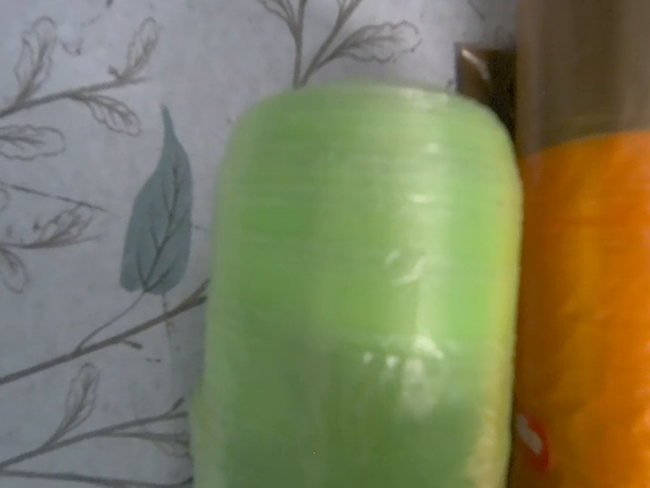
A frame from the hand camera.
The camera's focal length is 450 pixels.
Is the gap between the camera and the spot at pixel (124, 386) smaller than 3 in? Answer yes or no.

no

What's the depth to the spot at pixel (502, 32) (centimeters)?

Its depth is about 10 cm.

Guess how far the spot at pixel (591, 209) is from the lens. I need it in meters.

It's roughly 0.07 m from the lens.

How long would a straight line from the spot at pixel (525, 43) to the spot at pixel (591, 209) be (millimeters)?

32 mm or so.

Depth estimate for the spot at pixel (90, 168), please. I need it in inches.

The camera is 4 in from the spot at pixel (90, 168).

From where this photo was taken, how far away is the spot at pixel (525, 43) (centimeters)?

8 cm.

